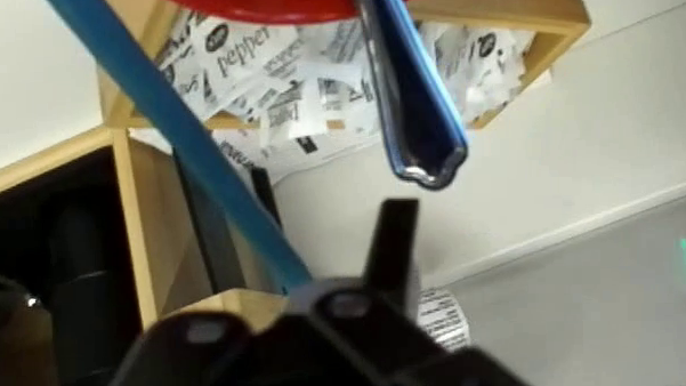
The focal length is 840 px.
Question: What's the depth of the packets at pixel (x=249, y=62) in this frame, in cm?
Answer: around 28.9 centimetres

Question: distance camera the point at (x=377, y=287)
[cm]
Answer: around 12.7 centimetres

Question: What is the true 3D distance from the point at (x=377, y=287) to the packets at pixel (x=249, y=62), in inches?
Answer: around 6.9 inches

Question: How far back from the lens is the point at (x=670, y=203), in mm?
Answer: around 448 millimetres

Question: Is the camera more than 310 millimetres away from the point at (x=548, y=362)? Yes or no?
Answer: yes

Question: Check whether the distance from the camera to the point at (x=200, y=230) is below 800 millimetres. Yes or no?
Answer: yes

